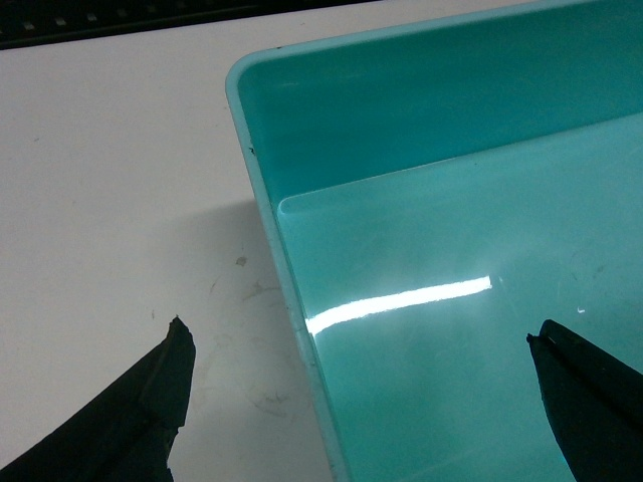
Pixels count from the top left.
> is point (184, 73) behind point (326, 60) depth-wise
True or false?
true
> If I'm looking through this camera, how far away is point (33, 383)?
roughly 18.9 centimetres
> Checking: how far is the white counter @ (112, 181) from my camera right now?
roughly 22.7 centimetres
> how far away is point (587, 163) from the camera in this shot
roughly 24.9 centimetres
